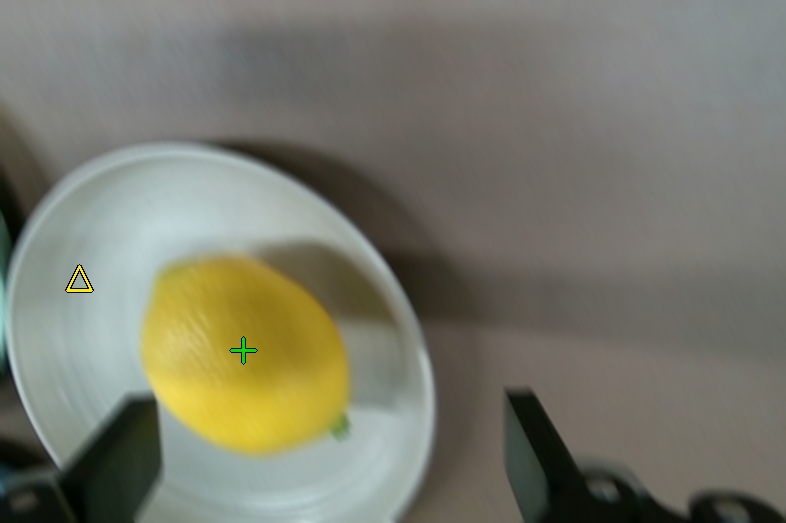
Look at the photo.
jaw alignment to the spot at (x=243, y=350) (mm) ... 32 to the left, 2 up
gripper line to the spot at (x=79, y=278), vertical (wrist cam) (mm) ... 7 up
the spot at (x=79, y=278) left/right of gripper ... left
